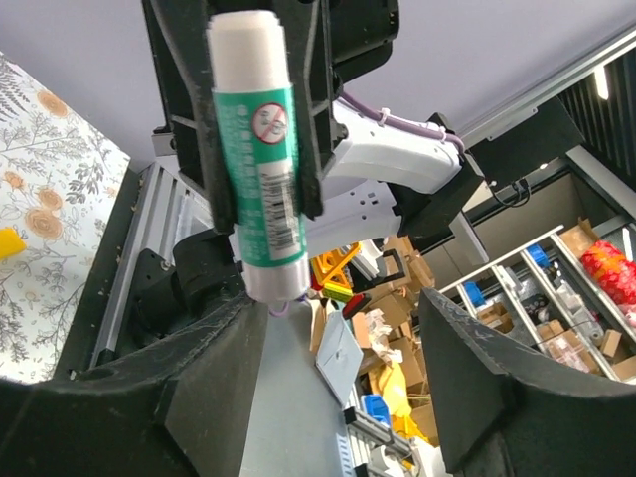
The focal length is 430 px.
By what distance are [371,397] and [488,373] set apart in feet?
9.472

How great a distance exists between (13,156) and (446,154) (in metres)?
0.480

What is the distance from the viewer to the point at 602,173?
424.1cm

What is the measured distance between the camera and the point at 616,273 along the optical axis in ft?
11.264

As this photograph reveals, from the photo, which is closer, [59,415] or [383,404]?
[59,415]

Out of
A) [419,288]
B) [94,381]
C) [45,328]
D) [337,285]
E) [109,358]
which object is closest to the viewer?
[94,381]

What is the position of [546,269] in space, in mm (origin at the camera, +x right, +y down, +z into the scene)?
(2215, 304, 3985)

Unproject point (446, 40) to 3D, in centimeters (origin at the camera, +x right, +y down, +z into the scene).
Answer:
(21.2, -32.6, 69.0)

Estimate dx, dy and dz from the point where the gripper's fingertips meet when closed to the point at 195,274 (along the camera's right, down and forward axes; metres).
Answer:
(-0.139, 0.019, 0.321)

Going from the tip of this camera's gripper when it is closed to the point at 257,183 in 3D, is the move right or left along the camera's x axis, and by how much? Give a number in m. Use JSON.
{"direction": "left", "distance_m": 0.023}

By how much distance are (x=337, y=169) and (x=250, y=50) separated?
10.65 inches

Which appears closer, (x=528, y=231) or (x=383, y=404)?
(x=383, y=404)

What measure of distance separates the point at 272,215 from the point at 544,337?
4037mm

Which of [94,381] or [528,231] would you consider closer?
[94,381]

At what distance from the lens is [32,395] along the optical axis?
0.147 ft

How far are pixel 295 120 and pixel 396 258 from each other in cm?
197.7

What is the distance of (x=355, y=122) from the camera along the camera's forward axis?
0.350 meters

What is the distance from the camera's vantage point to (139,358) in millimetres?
87

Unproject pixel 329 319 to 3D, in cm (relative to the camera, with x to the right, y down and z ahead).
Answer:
(2.7, 17.8, 93.7)

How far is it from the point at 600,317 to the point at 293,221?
13.795 ft

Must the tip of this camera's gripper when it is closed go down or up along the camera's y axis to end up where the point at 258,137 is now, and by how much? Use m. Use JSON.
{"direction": "up", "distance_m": 0.045}

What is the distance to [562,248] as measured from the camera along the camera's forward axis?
3872 millimetres

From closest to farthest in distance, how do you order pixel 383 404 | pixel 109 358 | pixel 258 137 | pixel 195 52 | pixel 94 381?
1. pixel 94 381
2. pixel 258 137
3. pixel 195 52
4. pixel 109 358
5. pixel 383 404

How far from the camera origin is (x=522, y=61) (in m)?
0.734

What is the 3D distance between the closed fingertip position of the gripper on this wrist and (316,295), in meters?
0.865

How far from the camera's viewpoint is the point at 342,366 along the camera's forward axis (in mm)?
916

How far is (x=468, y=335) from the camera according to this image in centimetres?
9.7
